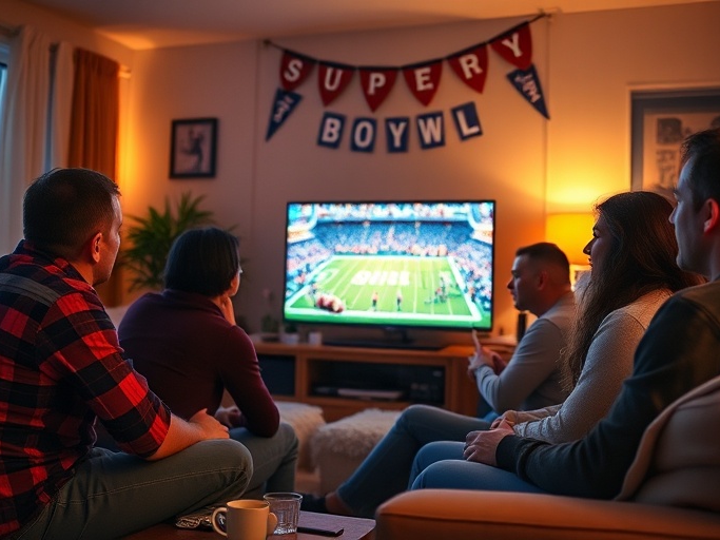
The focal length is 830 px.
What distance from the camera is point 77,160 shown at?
491 cm

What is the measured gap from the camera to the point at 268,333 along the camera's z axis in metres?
4.98

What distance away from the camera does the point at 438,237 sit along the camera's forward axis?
15.0ft

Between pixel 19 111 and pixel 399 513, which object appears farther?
pixel 19 111

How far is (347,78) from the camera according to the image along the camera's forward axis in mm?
5039

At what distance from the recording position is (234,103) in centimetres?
532

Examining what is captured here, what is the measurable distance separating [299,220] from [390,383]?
1.09 m

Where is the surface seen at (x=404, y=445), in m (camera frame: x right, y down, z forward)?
(0.14, 0.57, 2.70)

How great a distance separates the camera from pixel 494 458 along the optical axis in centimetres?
172

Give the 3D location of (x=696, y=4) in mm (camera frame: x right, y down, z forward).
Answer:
(1790, -1411, 4433)

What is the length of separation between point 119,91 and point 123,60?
22 centimetres

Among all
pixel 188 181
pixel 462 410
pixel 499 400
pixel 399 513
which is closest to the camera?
pixel 399 513

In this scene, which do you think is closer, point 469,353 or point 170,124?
point 469,353

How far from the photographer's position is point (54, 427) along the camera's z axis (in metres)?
1.68

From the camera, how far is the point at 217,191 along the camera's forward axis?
535cm

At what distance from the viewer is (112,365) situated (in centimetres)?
164

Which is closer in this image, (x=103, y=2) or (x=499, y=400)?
(x=499, y=400)

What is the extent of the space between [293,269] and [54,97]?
1.69 metres

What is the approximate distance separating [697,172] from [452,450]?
1134 mm

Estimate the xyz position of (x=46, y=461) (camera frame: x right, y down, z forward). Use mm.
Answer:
(-634, 388, 1684)

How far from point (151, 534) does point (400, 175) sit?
133 inches

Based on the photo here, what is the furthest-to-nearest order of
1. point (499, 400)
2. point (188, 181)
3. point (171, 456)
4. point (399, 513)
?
point (188, 181) > point (499, 400) > point (171, 456) > point (399, 513)

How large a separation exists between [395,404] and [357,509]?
5.66ft
